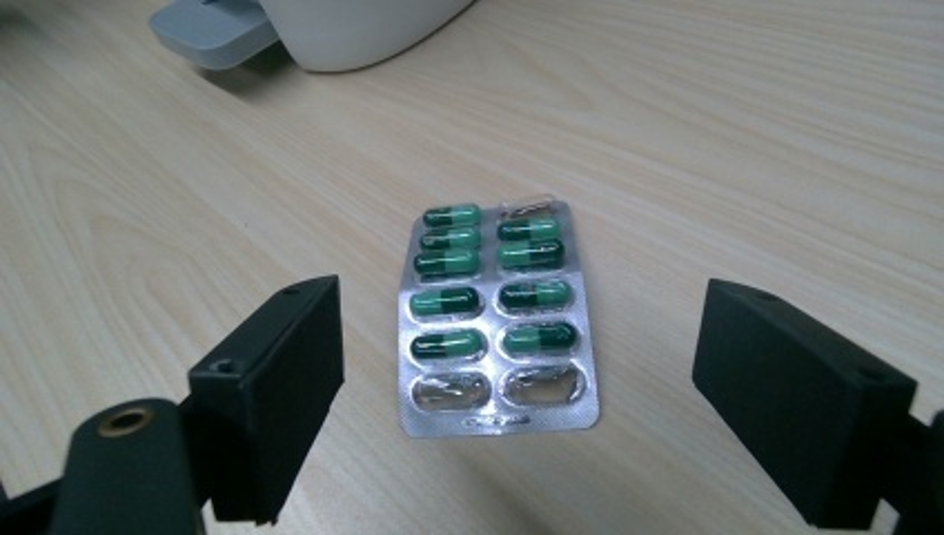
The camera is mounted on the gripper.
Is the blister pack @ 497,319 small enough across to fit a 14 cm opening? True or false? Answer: true
